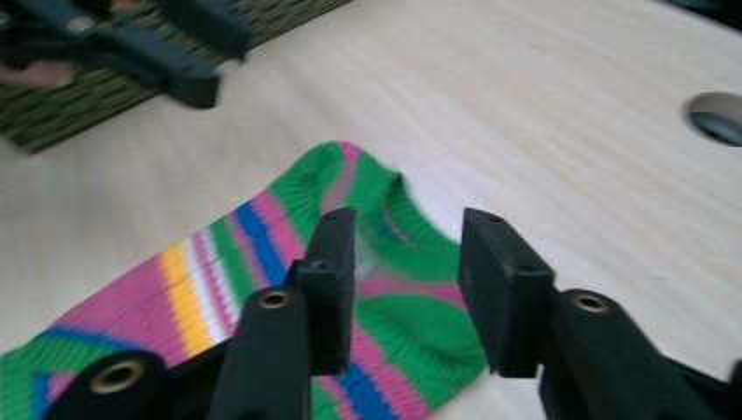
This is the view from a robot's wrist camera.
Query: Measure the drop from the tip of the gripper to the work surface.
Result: 4.1 inches
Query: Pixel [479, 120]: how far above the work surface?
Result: 0.0 inches
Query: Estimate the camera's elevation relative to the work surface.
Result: 8.0 inches
